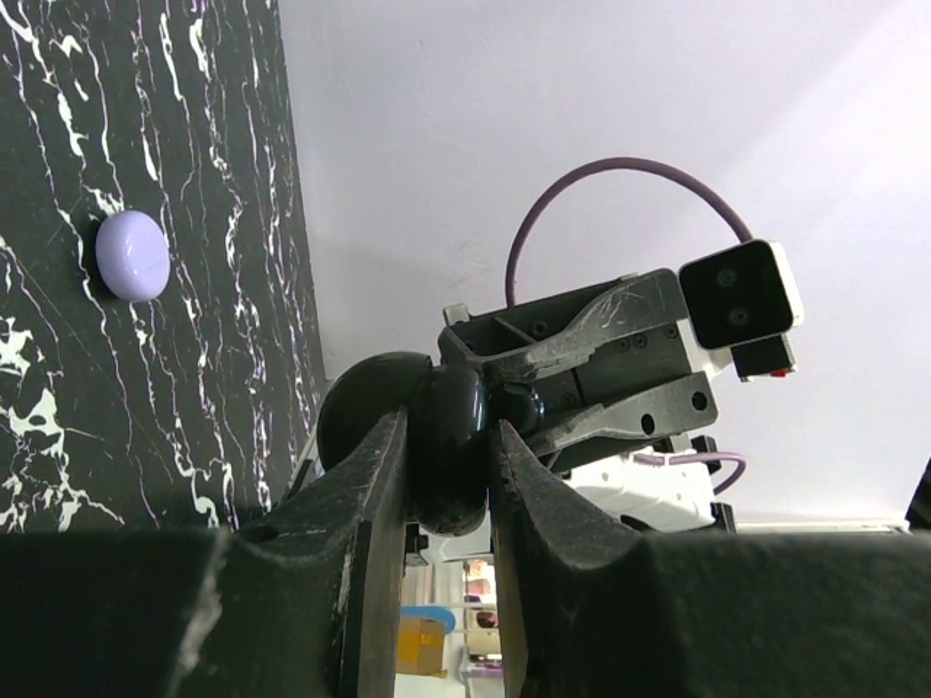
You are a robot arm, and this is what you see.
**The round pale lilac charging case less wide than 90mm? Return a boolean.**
True

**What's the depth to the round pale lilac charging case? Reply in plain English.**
I'd say 295mm.

